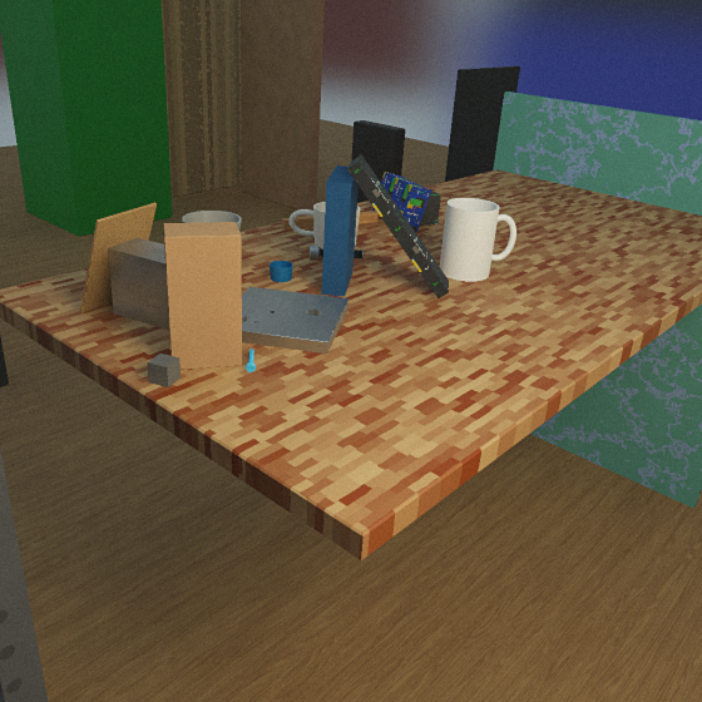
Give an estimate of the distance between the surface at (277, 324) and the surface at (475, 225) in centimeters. 37.2cm
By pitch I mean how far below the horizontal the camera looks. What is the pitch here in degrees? 27 degrees
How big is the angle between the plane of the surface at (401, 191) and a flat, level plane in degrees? 74 degrees
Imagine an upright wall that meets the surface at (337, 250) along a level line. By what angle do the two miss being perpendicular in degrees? 90 degrees
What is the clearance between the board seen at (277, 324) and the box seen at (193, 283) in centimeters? 1.4cm
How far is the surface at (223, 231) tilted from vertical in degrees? 88 degrees
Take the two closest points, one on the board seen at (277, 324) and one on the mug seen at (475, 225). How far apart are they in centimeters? 21.8cm
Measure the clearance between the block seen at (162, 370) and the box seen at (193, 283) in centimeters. 1.0cm
